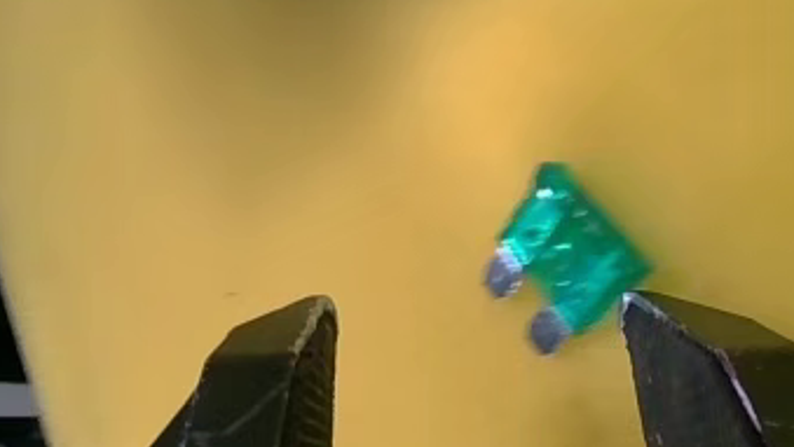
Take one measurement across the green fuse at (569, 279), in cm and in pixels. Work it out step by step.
Real size ≈ 1.8 cm
Opposite edges: (513, 215), (603, 317)
Size in pixels = sqrt((603 - 513)^2 + (317 - 215)^2) = 136 px
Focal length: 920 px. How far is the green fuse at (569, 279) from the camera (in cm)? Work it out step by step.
Depth = focal length * real size / size in pixels = 920 * 1.8 / 136 = 12.2 cm
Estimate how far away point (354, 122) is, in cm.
14.4
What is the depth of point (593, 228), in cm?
11.2
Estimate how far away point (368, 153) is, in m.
0.14
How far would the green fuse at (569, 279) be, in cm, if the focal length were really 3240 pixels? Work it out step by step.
Depth = focal length * real size / size in pixels = 3240 * 1.8 / 136 = 42.9 cm
